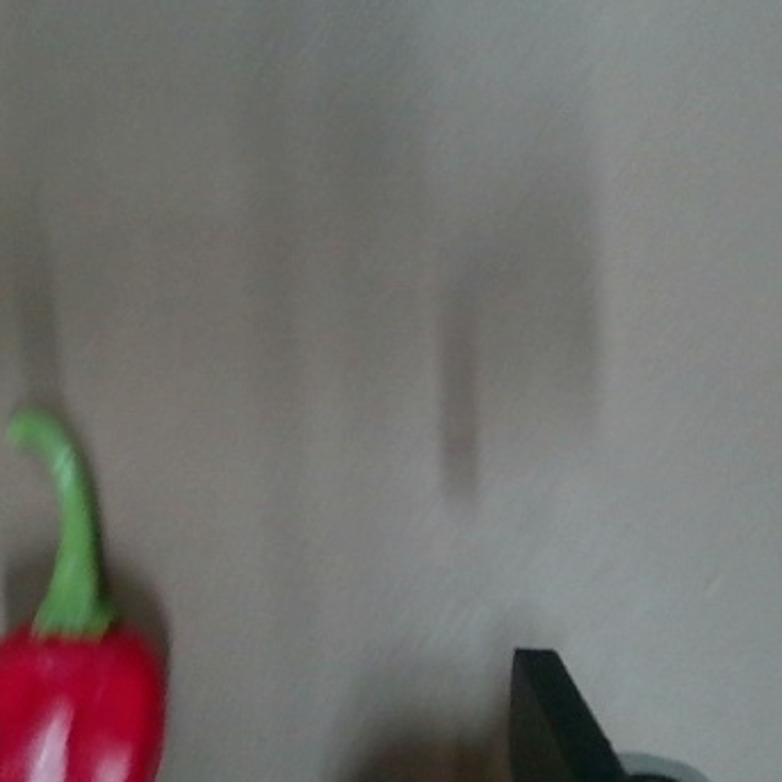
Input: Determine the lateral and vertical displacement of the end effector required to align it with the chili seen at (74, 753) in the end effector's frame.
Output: left 1.6 inches, down 0.9 inches
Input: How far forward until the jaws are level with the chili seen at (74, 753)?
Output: about 0.8 inches
